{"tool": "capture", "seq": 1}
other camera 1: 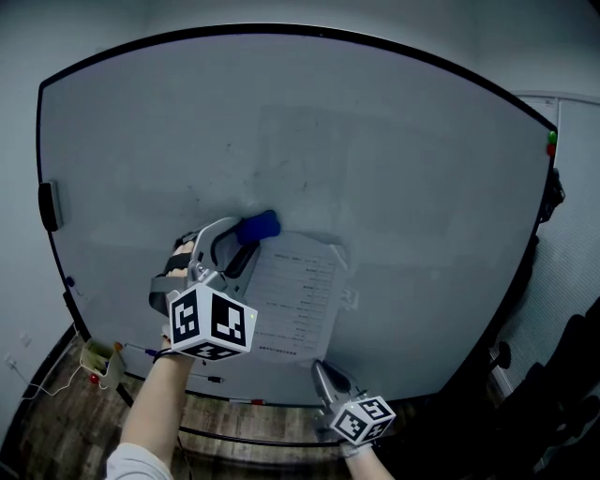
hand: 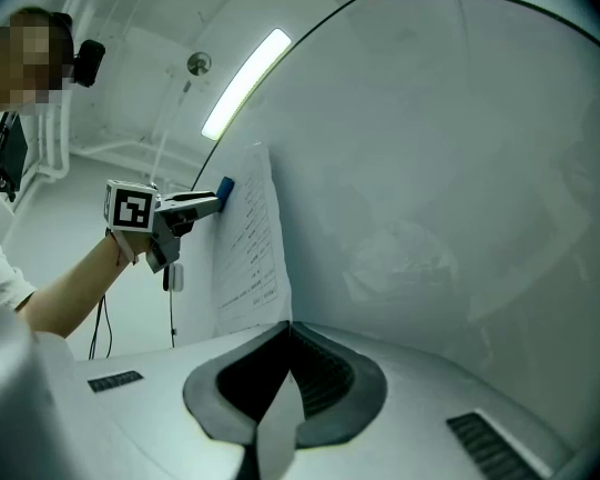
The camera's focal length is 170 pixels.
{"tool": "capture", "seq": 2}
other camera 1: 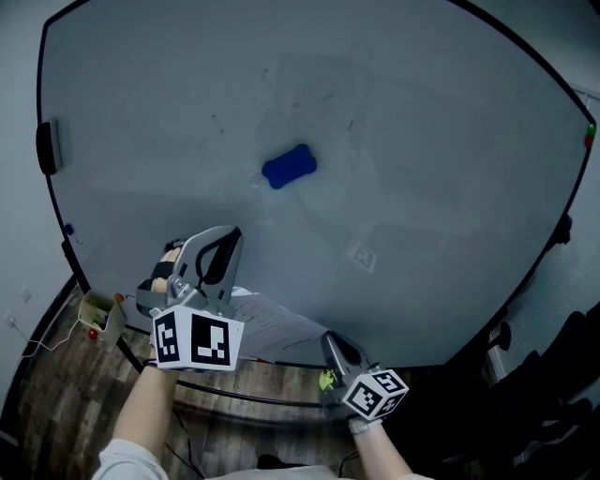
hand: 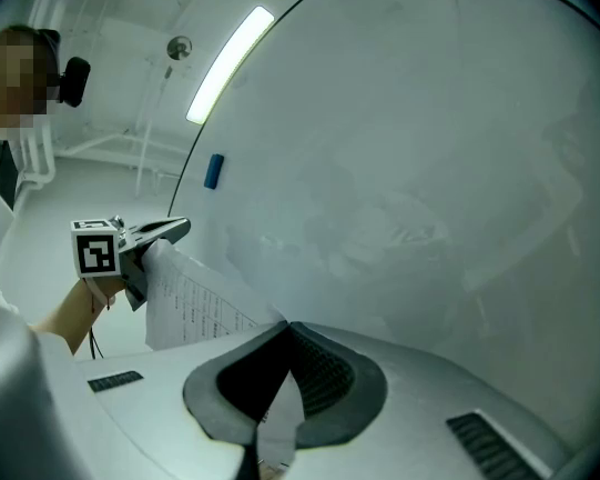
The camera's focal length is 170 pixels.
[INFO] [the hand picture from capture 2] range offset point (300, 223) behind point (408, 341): 64 millimeters
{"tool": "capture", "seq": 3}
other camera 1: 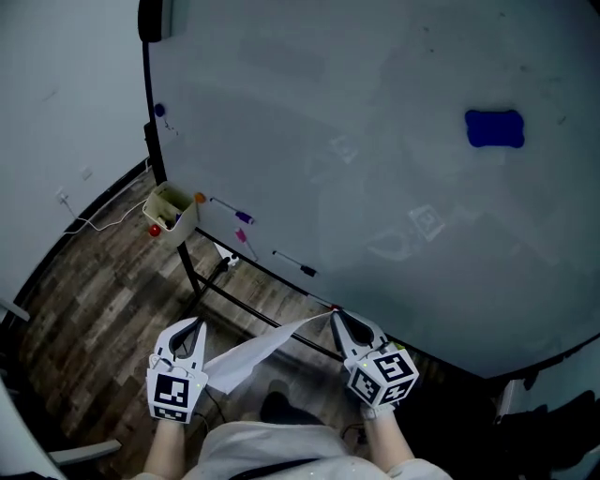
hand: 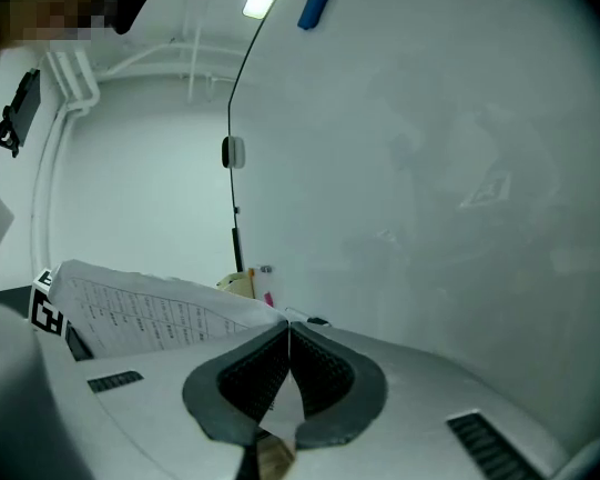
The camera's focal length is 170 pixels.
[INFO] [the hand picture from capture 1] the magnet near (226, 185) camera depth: 299 millimeters
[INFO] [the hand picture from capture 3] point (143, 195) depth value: 1350 millimeters
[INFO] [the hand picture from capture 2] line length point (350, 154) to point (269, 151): 117 millimeters
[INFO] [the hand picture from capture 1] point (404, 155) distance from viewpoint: 112 millimeters
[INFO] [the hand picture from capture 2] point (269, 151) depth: 198 millimeters
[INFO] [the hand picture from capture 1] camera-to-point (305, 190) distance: 175 millimeters
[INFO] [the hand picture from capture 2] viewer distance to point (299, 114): 168 millimeters
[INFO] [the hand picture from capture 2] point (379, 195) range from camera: 113 millimeters
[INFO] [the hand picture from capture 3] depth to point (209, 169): 1726 millimeters
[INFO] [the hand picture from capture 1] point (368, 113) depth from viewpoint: 138 millimeters
